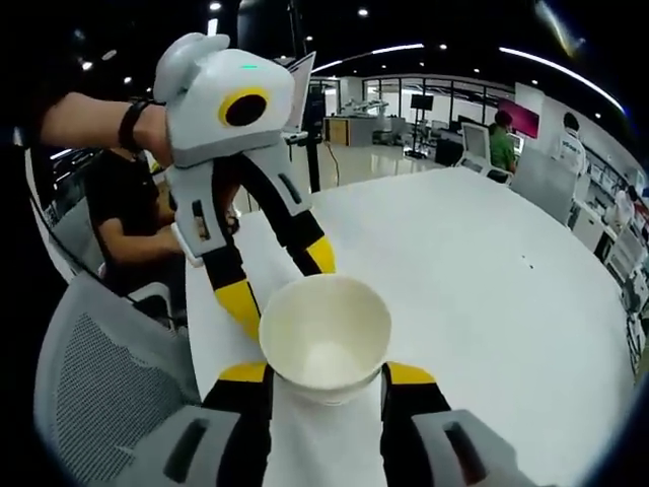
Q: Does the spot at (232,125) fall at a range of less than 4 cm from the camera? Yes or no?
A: no
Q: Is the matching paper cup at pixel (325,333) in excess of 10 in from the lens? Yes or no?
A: no
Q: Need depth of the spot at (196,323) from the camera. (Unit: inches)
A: 10 in
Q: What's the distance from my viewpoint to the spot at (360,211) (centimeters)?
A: 47 cm
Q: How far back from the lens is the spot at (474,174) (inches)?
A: 31 in
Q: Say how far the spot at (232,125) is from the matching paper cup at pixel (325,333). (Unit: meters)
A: 0.15 m
